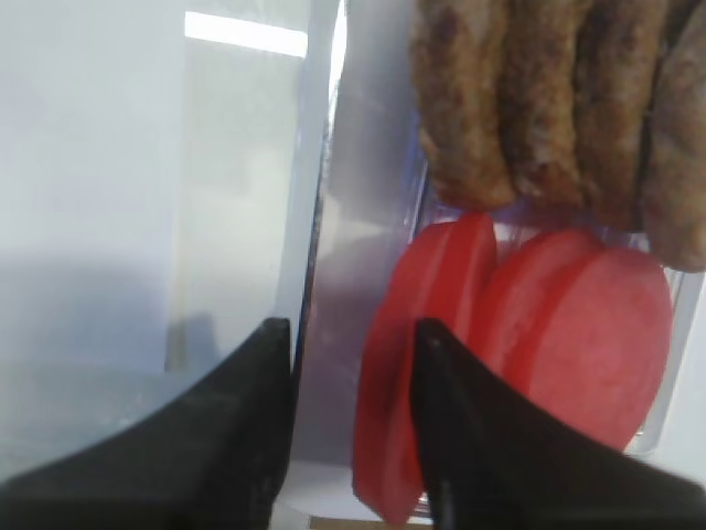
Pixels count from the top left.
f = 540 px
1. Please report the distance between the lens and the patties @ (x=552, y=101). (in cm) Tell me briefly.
The patties @ (x=552, y=101) lies at roughly 12.9 cm from the camera.
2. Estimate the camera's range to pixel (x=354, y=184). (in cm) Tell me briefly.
Pixel (x=354, y=184) has a depth from the camera of 18.8 cm.
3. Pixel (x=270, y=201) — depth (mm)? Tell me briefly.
Pixel (x=270, y=201) is at a depth of 184 mm.
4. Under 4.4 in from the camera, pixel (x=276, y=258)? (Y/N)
N.
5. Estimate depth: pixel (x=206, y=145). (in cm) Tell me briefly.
In camera coordinates, pixel (x=206, y=145) has a depth of 17.9 cm.
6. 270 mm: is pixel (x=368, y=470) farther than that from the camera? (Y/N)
N.
